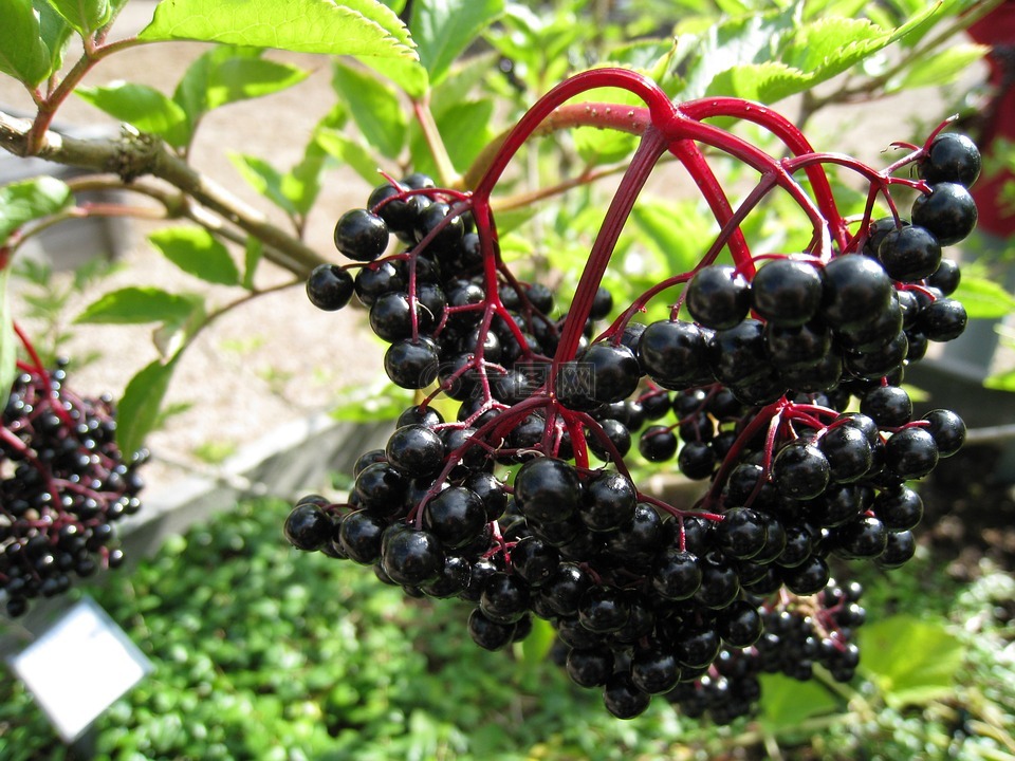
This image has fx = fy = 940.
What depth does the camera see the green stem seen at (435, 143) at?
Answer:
180 mm
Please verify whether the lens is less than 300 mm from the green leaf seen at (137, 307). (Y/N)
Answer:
Y
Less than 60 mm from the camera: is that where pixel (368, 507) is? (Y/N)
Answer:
N
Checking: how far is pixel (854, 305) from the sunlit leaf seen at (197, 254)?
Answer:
141 mm
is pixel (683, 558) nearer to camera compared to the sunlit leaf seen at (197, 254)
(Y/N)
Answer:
Y
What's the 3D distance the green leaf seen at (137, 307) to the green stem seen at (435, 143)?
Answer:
68 mm
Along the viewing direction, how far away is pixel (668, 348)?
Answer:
110 mm
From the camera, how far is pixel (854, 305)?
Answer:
103 mm
